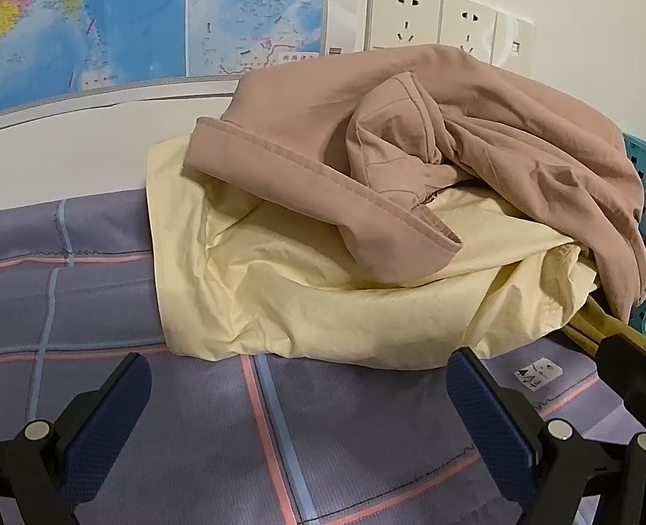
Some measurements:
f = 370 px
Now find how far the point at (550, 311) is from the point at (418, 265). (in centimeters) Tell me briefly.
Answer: Straight line: 12.7 centimeters.
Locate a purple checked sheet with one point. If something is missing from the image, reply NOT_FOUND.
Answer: (0, 318)
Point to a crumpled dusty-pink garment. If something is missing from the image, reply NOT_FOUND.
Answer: (485, 140)
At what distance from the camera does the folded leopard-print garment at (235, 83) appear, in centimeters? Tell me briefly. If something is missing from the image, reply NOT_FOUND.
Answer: NOT_FOUND
